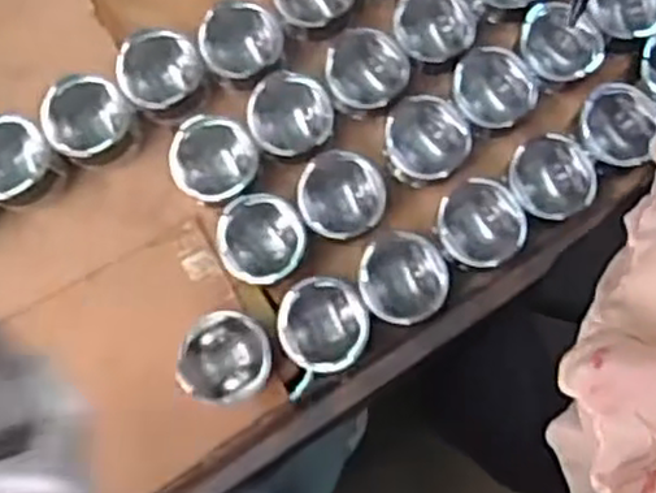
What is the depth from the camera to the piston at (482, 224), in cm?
86.4
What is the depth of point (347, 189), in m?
0.835
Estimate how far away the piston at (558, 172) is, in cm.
87.5
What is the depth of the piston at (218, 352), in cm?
82.7
